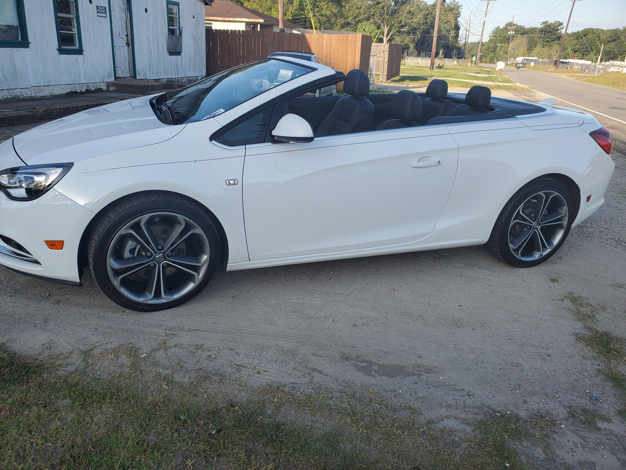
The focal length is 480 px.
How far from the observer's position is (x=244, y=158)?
305 cm

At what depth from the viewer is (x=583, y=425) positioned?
7.85 ft

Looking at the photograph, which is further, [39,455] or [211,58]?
[211,58]

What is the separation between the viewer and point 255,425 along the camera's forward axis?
225 centimetres

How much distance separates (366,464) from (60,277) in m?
2.14

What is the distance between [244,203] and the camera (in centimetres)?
309

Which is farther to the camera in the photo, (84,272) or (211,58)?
(211,58)

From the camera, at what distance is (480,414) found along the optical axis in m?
2.43

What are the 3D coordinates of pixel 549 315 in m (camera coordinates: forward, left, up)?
(3.45, -1.71, -0.58)

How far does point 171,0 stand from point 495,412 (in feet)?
54.3

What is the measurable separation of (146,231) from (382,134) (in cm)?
173

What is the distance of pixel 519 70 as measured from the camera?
228 feet

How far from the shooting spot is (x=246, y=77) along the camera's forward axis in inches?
151

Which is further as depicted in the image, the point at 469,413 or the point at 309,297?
the point at 309,297

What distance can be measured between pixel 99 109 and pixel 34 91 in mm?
8542

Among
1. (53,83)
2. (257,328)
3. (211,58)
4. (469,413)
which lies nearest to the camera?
(469,413)

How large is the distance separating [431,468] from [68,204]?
7.75 ft

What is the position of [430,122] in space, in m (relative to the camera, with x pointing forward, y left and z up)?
(3.70, -0.91, 0.87)

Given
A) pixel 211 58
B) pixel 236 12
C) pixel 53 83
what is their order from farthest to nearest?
1. pixel 236 12
2. pixel 211 58
3. pixel 53 83

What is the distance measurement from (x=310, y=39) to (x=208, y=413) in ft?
69.3

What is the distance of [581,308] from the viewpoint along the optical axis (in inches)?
141

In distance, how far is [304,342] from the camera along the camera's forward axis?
296cm

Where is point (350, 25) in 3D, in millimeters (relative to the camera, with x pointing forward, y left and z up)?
(65312, -5125, 28618)
